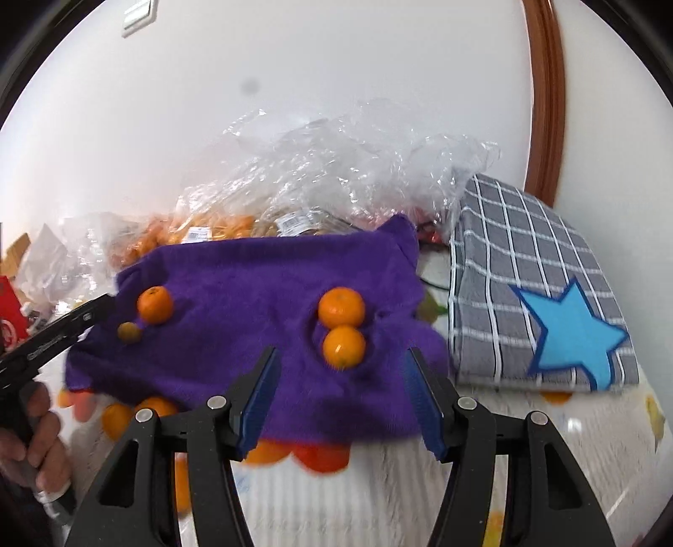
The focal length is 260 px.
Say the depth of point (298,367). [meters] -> Approximately 0.194 m
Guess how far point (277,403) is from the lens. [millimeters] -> Approximately 139 mm
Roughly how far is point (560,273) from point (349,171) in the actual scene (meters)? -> Approximately 0.313 m
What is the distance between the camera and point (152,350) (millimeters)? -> Approximately 203 mm
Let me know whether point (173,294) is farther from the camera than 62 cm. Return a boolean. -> False
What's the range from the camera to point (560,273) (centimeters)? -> Approximately 23.1 cm
